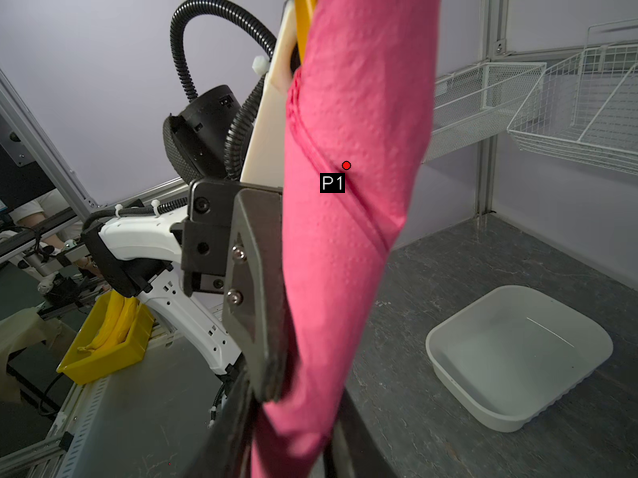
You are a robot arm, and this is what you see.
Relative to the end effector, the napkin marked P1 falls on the right.
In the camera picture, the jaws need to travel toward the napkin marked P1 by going up.
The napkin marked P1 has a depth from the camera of 56mm.
